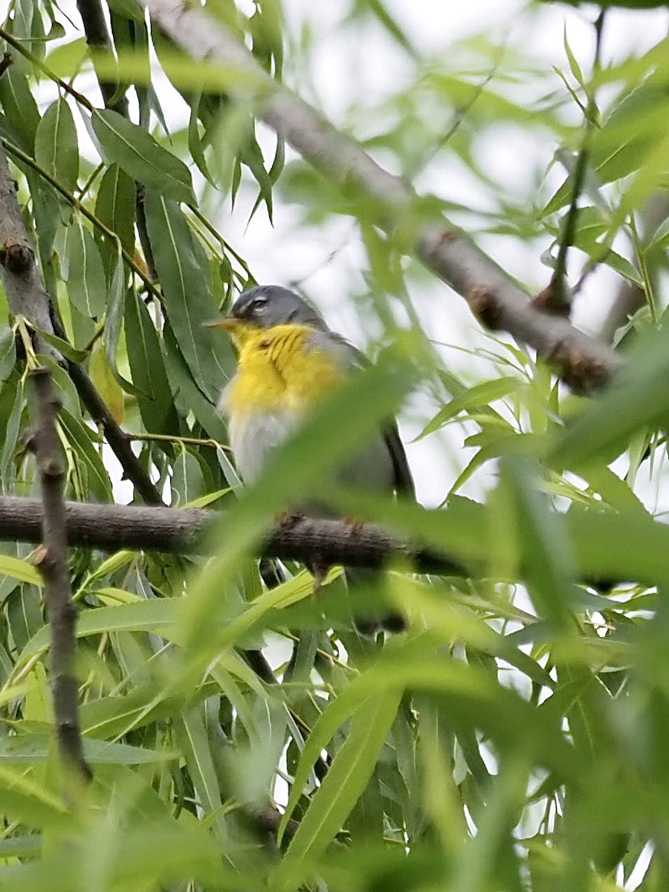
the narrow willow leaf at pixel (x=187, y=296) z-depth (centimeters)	48.2
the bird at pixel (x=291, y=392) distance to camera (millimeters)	542
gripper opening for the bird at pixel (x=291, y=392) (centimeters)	4.4
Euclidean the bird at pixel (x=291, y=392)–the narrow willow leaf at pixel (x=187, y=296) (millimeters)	68
